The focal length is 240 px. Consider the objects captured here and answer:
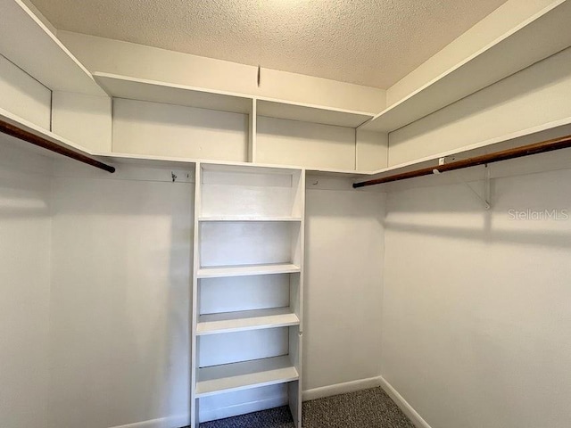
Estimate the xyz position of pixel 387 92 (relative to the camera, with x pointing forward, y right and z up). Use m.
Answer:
(2.12, 0.91, 1.08)

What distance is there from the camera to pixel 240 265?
180 cm

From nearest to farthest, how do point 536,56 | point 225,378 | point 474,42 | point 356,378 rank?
1. point 536,56
2. point 474,42
3. point 225,378
4. point 356,378

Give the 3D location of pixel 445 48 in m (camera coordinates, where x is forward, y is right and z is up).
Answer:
(1.56, 1.05, 1.08)

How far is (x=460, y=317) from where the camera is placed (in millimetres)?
1473

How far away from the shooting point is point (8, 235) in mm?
1176

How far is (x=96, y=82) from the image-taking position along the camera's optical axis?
54.4 inches

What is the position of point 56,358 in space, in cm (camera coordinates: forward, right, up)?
(151, -145, -92)

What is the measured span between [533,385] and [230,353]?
1737mm

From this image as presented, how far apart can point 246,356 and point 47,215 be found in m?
1.63

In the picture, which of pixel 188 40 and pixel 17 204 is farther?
pixel 188 40

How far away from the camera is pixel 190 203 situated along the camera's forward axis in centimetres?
173

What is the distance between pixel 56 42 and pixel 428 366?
2.77 metres

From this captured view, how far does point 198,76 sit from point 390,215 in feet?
6.17

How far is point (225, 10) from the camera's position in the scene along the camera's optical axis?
4.27ft

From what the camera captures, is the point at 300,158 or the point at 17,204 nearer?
the point at 17,204

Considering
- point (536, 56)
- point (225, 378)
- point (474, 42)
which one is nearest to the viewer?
point (536, 56)

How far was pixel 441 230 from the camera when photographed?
1.60 metres

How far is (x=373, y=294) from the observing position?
7.09 ft

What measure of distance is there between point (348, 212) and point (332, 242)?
0.29m

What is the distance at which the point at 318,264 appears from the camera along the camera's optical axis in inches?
79.5

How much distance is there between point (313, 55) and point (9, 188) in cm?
191

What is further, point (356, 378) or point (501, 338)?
point (356, 378)
